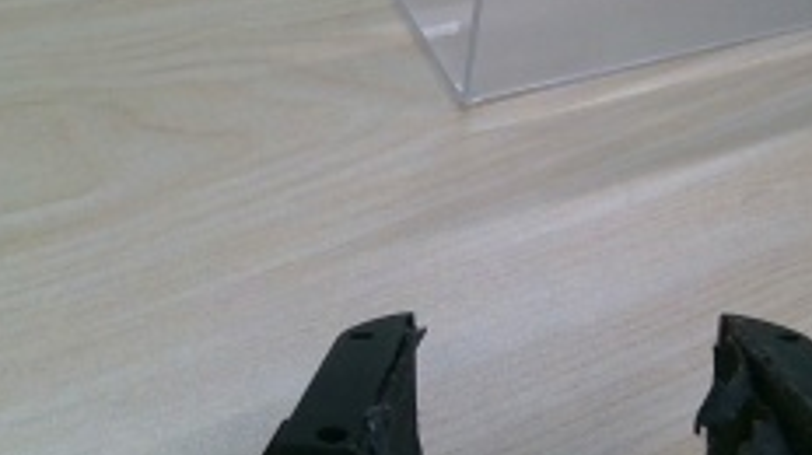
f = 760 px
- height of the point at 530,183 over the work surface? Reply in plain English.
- Its height is 0 mm.
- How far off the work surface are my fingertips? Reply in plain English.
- I'd estimate 30 mm.
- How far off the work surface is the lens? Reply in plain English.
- It's 130 mm up.
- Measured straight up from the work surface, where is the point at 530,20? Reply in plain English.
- It's 24 mm up.
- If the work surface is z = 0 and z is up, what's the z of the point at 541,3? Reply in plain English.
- Its height is 28 mm.
